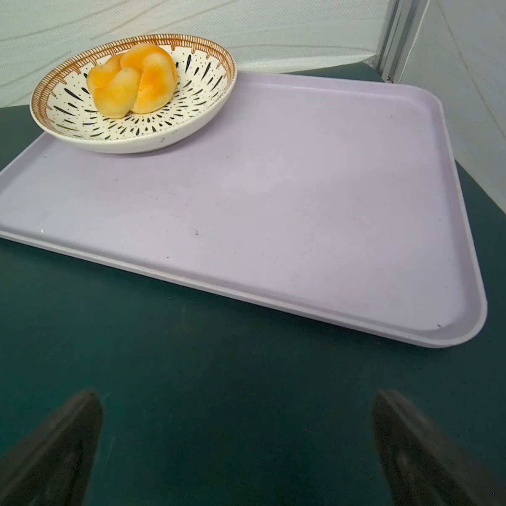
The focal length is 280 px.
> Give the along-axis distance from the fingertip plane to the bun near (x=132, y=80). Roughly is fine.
27 cm
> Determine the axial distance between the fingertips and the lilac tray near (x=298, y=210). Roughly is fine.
17 cm
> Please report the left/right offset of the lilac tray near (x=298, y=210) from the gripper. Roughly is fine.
Right: 6 cm
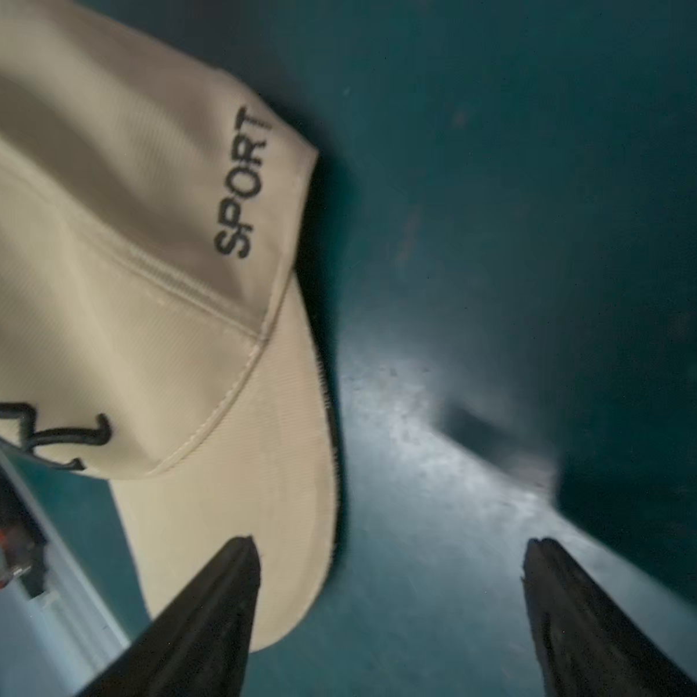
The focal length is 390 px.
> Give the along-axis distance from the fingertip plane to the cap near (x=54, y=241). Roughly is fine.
6 cm
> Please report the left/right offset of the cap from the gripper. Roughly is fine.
Left: 10 cm
